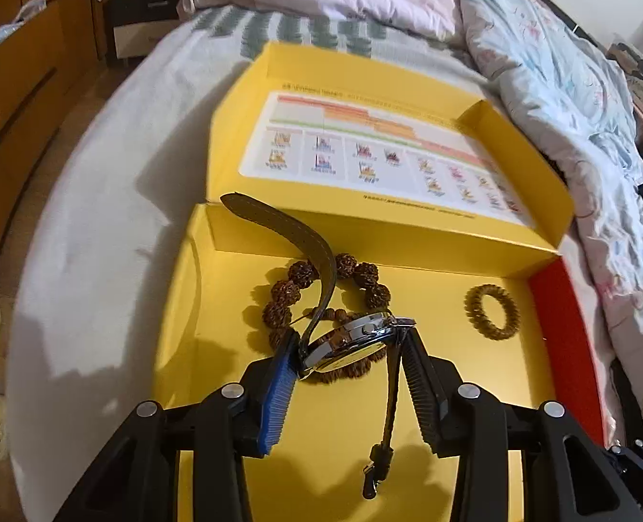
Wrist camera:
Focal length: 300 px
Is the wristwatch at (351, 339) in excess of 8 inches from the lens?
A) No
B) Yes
A
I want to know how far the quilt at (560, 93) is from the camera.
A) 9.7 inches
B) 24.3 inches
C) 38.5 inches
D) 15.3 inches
B
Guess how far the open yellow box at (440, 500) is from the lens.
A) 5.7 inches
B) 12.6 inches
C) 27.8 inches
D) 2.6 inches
A
